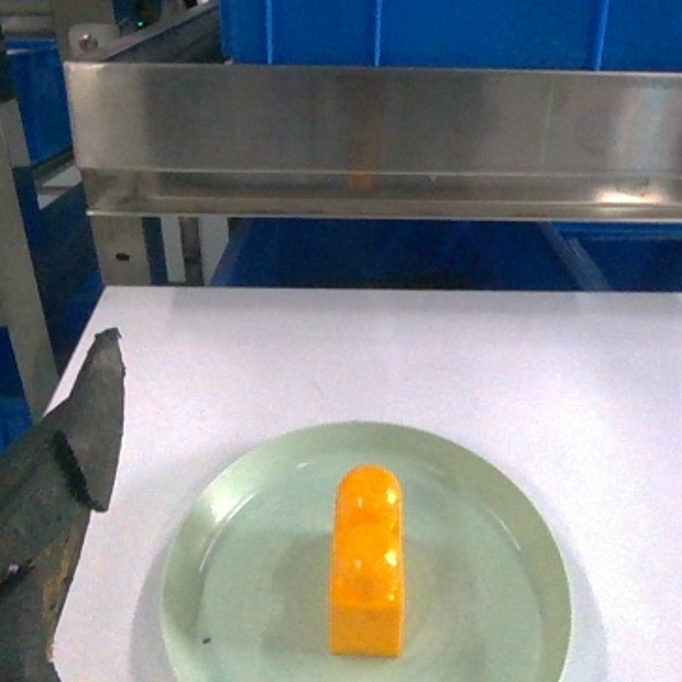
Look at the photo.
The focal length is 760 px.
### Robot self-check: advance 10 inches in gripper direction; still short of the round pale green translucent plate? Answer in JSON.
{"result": false}

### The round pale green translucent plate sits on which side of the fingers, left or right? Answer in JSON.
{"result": "left"}

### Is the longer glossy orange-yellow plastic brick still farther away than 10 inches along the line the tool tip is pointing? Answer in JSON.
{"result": false}

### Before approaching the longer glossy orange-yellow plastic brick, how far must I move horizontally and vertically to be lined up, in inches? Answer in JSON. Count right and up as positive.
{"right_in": -0.2, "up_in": -7.7}

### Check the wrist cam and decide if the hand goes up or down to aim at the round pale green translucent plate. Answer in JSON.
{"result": "down"}

